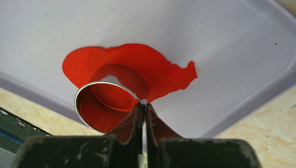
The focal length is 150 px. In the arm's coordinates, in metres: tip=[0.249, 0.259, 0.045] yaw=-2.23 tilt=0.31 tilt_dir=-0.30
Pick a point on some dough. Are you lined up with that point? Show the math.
Dough: at (167, 69)
Going straight down, the gripper lands at: (145, 95)
Offset right in the picture ≈ 0.020 m
Offset up in the picture ≈ 0.028 m
Picture right, in the arm's axes = (cos(yaw), sin(yaw)) = (cos(-2.23), sin(-2.23)) = (-0.612, -0.790)
Picture up, in the arm's axes = (-sin(yaw), cos(yaw)) = (0.790, -0.612)
Move = offset right × picture right + offset up × picture up = 0.020 × (-0.612, -0.790) + 0.028 × (0.790, -0.612) = (0.010, -0.033) m
Target = tip + move = (0.249, 0.259) + (0.010, -0.033) = (0.259, 0.226) m
Length of the move = √(0.010² + (-0.033)²) = 0.034 m
Lined up (within 0.02 m)? 0.034 ≥ 0.02, so no
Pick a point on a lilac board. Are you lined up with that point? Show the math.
Lilac board: at (182, 24)
Going straight down, the gripper lands at: (145, 95)
Offset right in the picture ≈ 0.028 m
Offset up in the picture ≈ 0.073 m
Picture right, in the arm's axes = (cos(yaw), sin(yaw)) = (cos(-2.23), sin(-2.23)) = (-0.612, -0.790)
Picture up, in the arm's axes = (-sin(yaw), cos(yaw)) = (0.790, -0.612)
Move = offset right × picture right + offset up × picture up = 0.028 × (-0.612, -0.790) + 0.073 × (0.790, -0.612) = (0.041, -0.067) m
Target = tip + move = (0.249, 0.259) + (0.041, -0.067) = (0.290, 0.192) m
Length of the move = √(0.041² + (-0.067)²) = 0.079 m
Lined up (within 0.02 m)? 0.079 ≥ 0.02, so no
